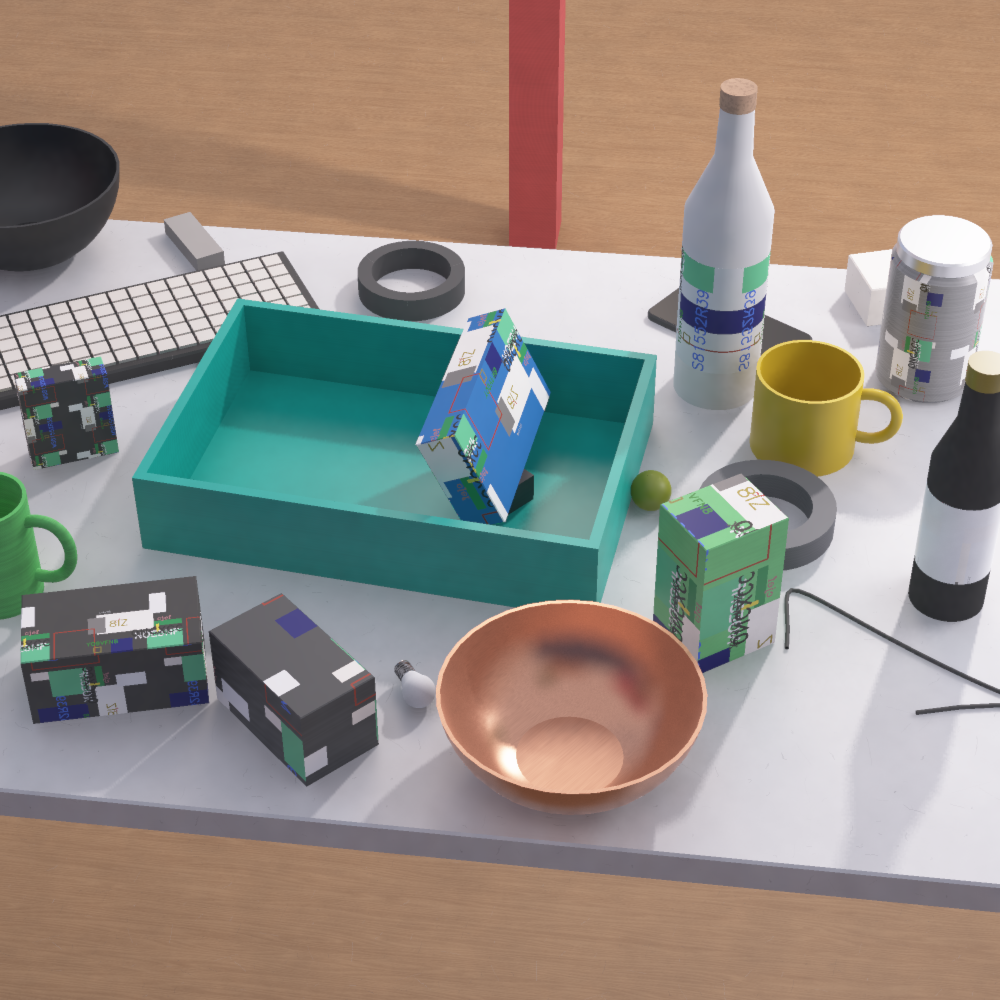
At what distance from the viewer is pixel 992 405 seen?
1.513 metres

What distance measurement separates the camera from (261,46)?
3762mm

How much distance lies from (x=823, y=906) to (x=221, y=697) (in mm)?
934

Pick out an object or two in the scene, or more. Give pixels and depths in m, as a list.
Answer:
- keyboard (142, 321): 1.925 m

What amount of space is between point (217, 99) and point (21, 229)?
1.748 meters

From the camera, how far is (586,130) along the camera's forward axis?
352.7 centimetres

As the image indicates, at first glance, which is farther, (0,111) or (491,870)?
(0,111)

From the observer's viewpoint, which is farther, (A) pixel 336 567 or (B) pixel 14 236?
(B) pixel 14 236

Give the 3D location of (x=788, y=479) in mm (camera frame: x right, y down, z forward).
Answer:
(241, -17, 1730)

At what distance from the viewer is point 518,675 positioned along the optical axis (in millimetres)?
1551

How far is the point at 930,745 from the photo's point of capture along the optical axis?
1529 millimetres

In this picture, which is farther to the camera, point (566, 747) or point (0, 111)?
point (0, 111)

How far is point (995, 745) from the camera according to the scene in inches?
60.19

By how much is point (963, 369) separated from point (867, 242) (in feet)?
4.816

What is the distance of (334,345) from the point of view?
1.843 metres

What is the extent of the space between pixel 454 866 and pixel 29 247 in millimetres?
829

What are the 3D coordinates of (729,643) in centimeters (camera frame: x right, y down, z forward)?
(17.6, 11.0, 158.2)

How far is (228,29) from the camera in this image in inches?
150.14
